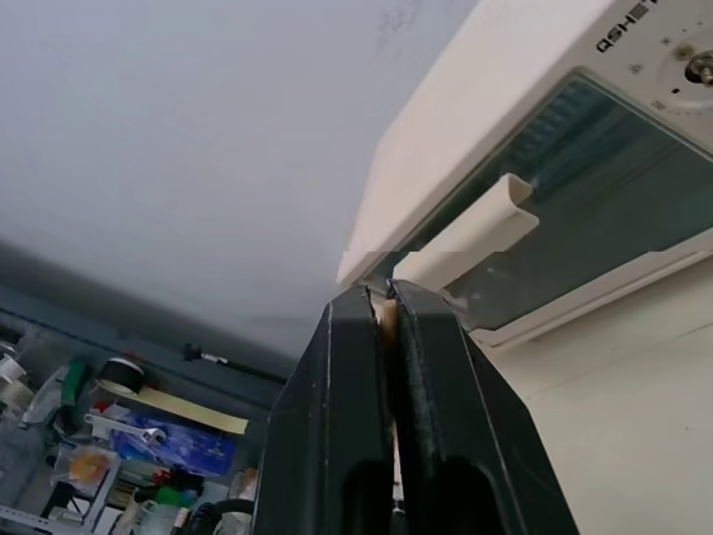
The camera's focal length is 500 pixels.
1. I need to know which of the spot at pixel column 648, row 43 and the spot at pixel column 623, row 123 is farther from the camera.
spot at pixel column 623, row 123
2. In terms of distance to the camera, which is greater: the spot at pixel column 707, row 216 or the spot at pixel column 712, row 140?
spot at pixel column 707, row 216
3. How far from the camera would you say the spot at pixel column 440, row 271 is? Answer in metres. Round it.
0.33
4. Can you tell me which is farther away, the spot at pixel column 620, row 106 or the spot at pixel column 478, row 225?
spot at pixel column 478, row 225
